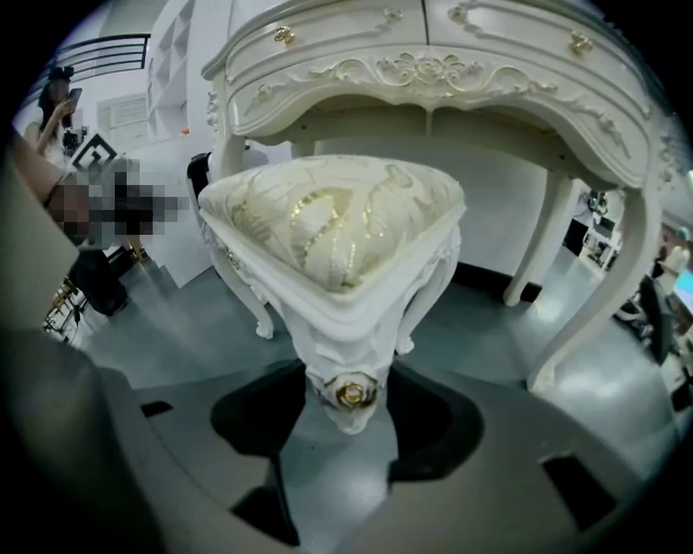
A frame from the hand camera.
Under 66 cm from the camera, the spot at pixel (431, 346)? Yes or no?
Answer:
Yes.
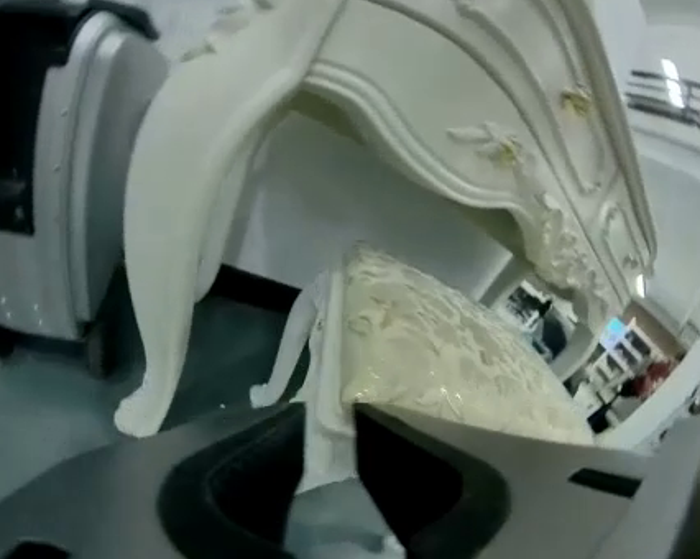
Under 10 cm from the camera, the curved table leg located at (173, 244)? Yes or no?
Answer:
No.
